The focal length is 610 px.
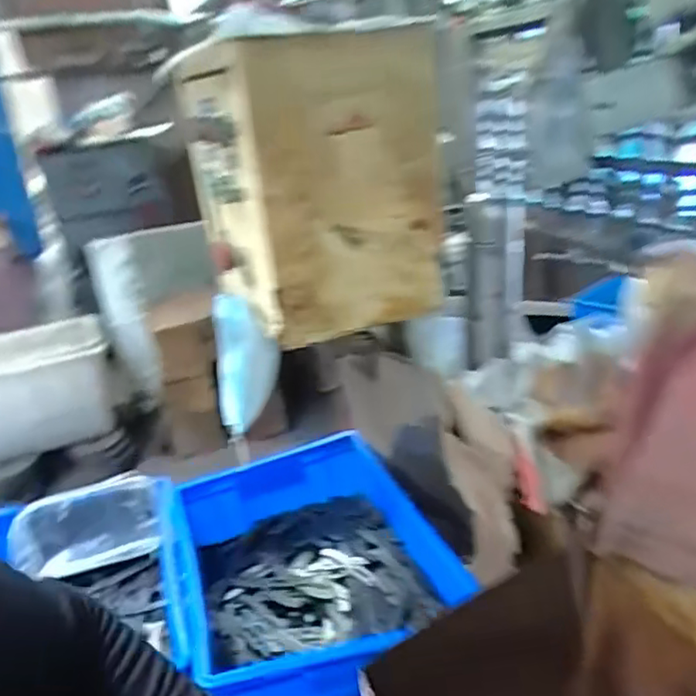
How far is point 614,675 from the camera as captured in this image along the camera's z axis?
0.552 m

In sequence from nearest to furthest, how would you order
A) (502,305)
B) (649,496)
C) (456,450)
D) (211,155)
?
(649,496)
(456,450)
(211,155)
(502,305)

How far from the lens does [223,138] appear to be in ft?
1.975

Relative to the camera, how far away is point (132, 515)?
863mm

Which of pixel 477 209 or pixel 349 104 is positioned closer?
pixel 349 104

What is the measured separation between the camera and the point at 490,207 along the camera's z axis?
2.351ft

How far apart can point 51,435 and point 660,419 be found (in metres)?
2.309

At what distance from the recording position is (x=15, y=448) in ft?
7.763

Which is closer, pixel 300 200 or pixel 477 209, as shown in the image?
pixel 300 200

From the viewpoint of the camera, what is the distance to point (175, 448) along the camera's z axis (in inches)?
90.08

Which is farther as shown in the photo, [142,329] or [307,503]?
[142,329]

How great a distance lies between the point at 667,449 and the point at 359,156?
39.0 cm

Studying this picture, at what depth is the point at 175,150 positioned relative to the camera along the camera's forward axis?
2.511m

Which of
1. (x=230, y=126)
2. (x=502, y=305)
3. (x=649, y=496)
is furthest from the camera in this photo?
(x=502, y=305)

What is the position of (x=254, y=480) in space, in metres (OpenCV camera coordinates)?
(-0.146, 0.206, 0.949)

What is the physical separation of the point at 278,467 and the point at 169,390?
1448mm

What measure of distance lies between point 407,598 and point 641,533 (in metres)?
0.339

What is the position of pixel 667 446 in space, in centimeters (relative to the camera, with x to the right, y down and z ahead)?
(24.4, 7.6, 46.9)

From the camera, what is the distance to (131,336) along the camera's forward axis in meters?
2.407

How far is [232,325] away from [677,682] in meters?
0.572

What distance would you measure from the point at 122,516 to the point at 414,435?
426 millimetres

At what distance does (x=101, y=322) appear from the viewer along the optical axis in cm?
251.2

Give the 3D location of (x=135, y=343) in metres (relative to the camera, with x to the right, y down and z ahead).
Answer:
(-0.828, -0.017, 2.386)
